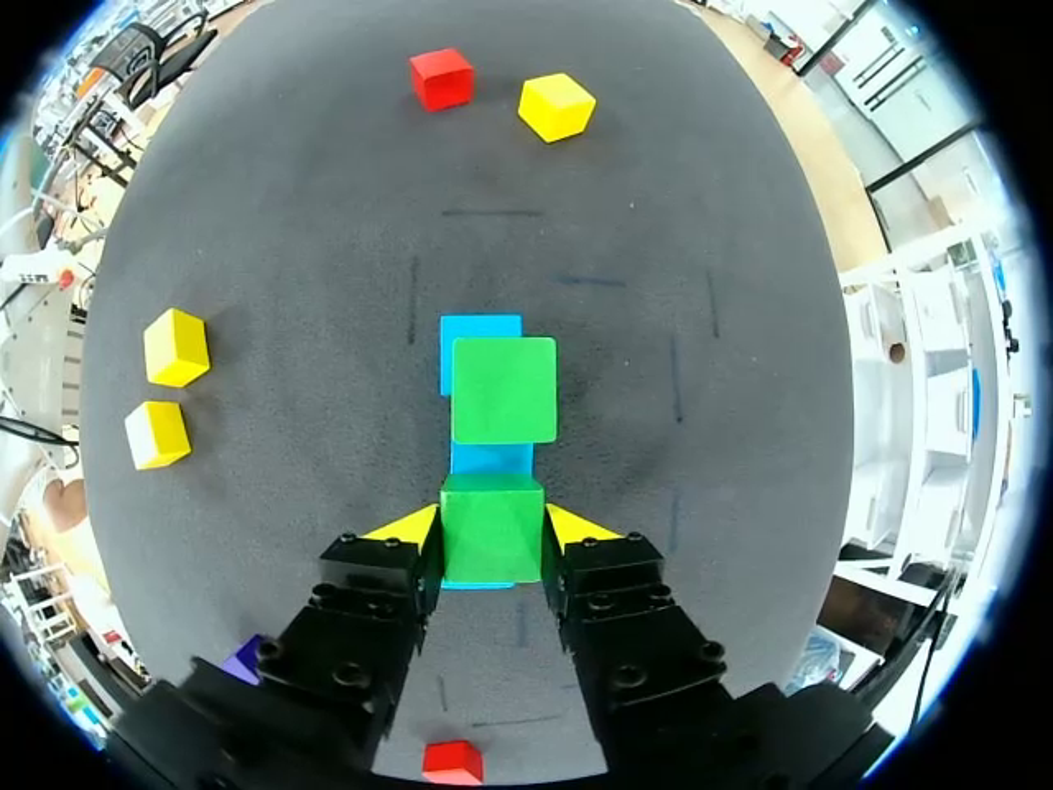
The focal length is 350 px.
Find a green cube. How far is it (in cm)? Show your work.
Pixel: (502, 374)
Edge pixels: (504, 338), (504, 443)
Span in the image = 443 - 338 = 105 px
Actual span ≈ 3.0 cm
Distance from the camera = focal length × actual span / span in the image = 350 × 3.0 / 105 = 10.0 cm
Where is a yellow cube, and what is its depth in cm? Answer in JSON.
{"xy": [556, 107], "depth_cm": 14.1}
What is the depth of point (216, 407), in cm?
14.1
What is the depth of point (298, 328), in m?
0.149
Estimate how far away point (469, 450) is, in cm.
12.3
